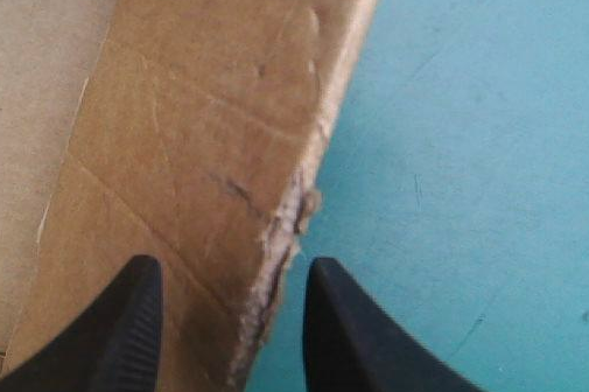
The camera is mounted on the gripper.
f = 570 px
Q1. To reach the brown box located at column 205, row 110, how far do I go left or right, up or down, forward or back, in centimetres? Return JSON. Positive means right and down and forward.
A1. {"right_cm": -0.6, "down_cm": -3.5, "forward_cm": 2.3}

